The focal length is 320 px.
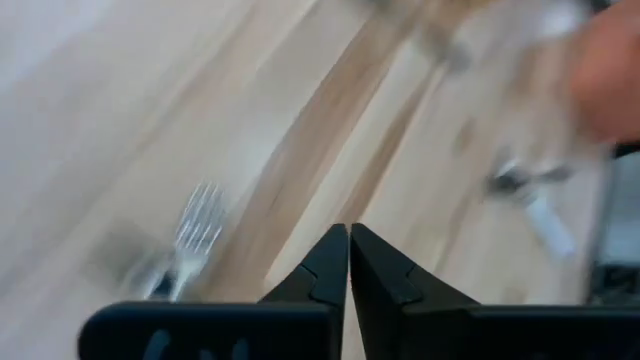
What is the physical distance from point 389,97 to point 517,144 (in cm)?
18.9

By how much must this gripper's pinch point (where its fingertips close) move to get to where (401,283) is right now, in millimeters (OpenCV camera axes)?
(6, 1, -44)

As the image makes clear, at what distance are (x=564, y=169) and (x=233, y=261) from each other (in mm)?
429

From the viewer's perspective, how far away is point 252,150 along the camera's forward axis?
0.227 m

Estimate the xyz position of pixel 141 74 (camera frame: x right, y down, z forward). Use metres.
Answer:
(-0.113, -0.068, 0.201)

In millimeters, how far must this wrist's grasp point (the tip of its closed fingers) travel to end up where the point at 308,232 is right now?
130

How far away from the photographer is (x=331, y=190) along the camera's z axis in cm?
25.1

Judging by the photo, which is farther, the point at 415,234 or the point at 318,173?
the point at 415,234

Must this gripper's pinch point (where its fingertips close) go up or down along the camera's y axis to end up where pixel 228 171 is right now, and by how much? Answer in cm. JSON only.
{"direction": "up", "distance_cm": 2.7}

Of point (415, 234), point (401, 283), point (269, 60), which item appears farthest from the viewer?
point (415, 234)

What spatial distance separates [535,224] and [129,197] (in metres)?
0.400

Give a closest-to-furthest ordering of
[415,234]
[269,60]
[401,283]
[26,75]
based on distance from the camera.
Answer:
[401,283]
[26,75]
[269,60]
[415,234]

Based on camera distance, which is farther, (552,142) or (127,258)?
(552,142)

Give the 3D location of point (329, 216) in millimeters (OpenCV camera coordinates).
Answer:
(6, 26, 247)

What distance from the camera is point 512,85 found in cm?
39.1

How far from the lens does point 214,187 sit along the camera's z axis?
0.693 ft

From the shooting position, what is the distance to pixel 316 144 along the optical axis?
0.252 metres

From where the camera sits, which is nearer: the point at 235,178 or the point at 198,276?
the point at 198,276

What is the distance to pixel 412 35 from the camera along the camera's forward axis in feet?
1.058

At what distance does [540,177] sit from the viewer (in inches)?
15.22

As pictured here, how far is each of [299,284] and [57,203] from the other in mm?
175

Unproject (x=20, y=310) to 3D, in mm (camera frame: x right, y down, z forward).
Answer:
(-149, 63, 159)

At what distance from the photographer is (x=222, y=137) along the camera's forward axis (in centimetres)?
21.9

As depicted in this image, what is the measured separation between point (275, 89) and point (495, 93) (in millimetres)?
271

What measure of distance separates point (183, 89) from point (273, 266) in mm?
132

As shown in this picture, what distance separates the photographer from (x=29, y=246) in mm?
164

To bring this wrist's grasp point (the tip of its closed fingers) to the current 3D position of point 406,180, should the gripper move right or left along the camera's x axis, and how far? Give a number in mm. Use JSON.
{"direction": "right", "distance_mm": 65}
